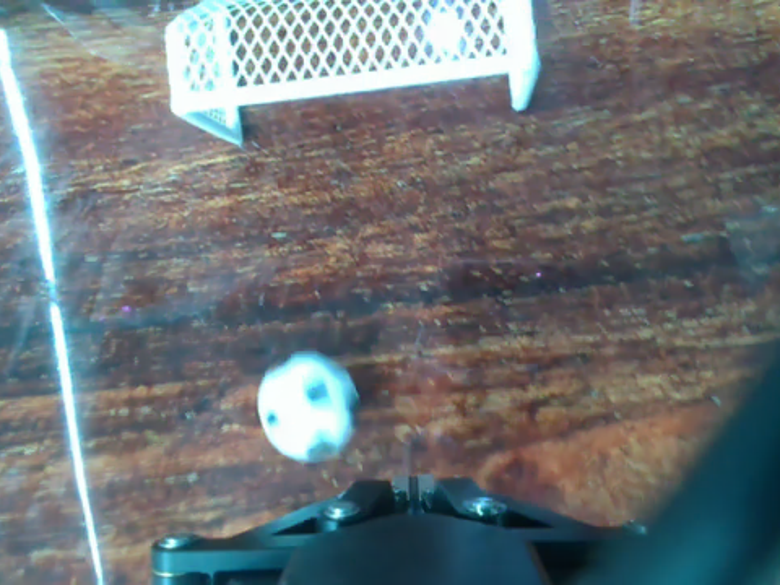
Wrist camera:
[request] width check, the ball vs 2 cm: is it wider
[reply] yep
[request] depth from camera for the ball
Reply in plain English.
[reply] The ball is at a depth of 27.1 cm.
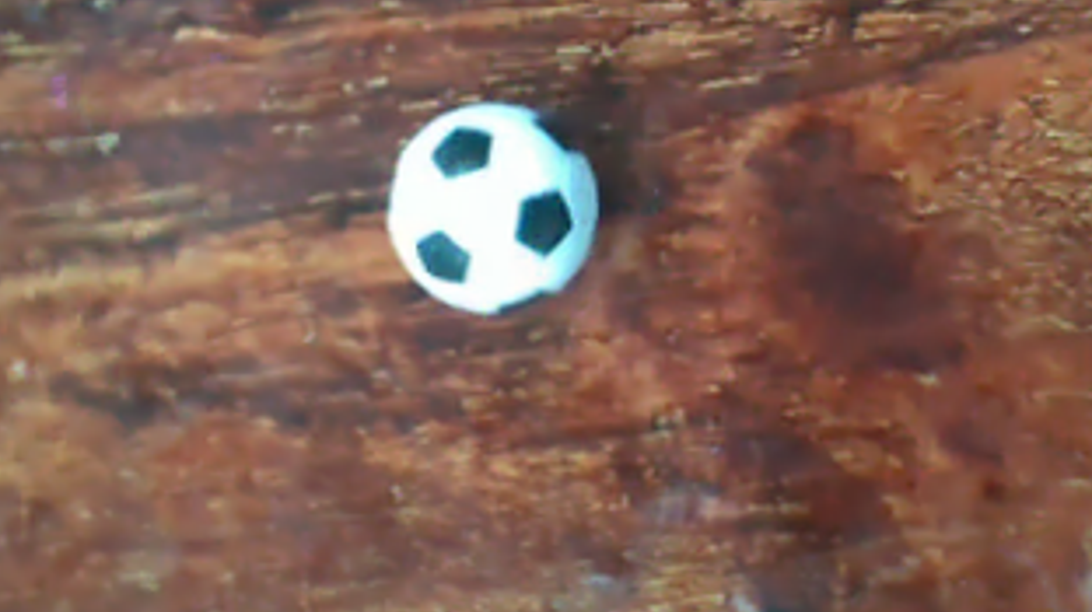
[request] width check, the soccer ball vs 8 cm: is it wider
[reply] nope
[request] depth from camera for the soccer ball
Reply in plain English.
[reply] The soccer ball is at a depth of 25.5 cm.
